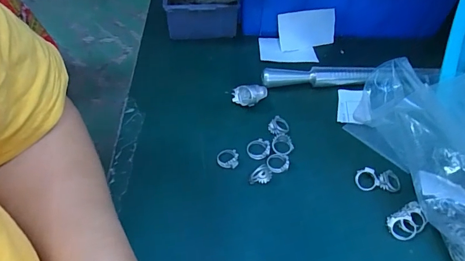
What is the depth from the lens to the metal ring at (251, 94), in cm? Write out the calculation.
Edges: (231, 94), (267, 93)
True span across the view: about 4.1 cm
Span in pixels = sqrt((267 - 231)^2 + (94 - 93)^2) = 36 px
Focal length: about 360 px
Distance from the camera = focal length * true span / span in pixels = 360 * 4.1 / 36 = 41.0 cm
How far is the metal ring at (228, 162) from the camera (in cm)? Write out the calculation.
Edges: (216, 159), (238, 159)
True span across the view: about 2.2 cm
Span in pixels = 238 - 216 = 22 px
Distance from the camera = focal length * true span / span in pixels = 360 * 2.2 / 22 = 36.0 cm
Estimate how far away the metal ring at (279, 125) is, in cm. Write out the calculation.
Edges: (267, 126), (289, 126)
True span across the view: about 2.3 cm
Span in pixels = 289 - 267 = 22 px
Distance from the camera = focal length * true span / span in pixels = 360 * 2.3 / 22 = 37.6 cm
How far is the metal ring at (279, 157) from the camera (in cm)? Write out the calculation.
Edges: (266, 163), (289, 163)
True span across the view: about 2.3 cm
Span in pixels = 289 - 266 = 23 px
Distance from the camera = focal length * true span / span in pixels = 360 * 2.3 / 23 = 36.0 cm
